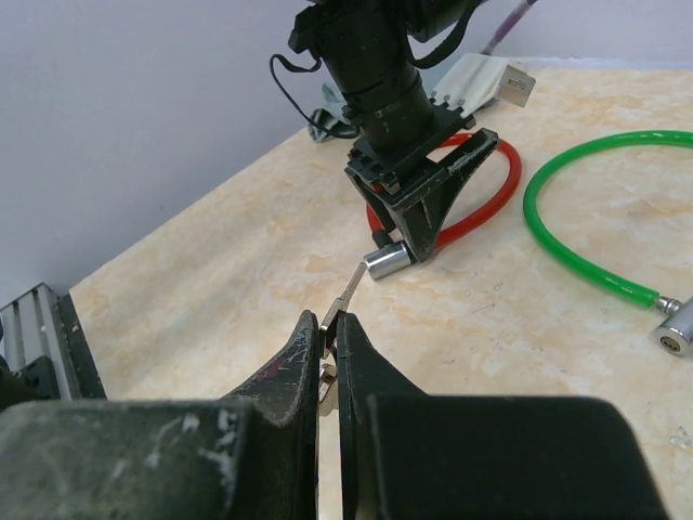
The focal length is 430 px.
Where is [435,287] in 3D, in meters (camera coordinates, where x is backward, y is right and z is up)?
(-0.374, 0.079, -0.021)

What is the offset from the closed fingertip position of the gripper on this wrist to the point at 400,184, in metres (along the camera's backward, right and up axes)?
(-0.175, 0.045, 0.080)

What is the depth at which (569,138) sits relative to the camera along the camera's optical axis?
18.51 inches

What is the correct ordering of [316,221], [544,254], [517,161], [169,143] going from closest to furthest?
[544,254]
[517,161]
[316,221]
[169,143]

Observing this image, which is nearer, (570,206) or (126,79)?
(570,206)

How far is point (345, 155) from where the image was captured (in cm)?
62.3

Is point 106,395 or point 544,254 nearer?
point 544,254

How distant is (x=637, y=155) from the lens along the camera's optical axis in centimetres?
41.1

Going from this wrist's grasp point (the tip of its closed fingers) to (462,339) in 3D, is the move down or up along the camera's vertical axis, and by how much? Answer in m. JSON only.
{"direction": "down", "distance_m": 0.038}

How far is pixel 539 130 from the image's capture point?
501mm

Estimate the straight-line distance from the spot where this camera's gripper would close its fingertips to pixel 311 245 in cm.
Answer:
34.1

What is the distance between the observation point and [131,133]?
25.52 inches

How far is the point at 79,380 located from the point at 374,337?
1.090ft

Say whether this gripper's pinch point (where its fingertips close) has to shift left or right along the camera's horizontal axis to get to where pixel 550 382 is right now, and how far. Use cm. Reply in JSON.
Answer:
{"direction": "right", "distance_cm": 13.9}

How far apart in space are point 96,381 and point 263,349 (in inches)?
7.75

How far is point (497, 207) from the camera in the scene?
416 millimetres

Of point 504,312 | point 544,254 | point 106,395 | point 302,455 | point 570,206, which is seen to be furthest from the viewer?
point 106,395

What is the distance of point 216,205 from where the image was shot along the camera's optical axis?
2.127 feet

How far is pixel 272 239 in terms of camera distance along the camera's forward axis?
52.2 cm

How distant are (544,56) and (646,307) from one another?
48.5 centimetres

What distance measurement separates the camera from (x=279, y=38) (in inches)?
28.92

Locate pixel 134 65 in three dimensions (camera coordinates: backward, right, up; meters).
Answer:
(-0.621, -0.313, 0.293)

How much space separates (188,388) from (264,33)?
0.605 m

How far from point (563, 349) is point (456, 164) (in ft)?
0.508

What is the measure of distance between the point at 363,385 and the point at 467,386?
0.237 metres

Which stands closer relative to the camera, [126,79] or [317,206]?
[317,206]

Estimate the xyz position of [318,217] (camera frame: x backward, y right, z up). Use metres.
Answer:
(-0.523, -0.034, 0.057)
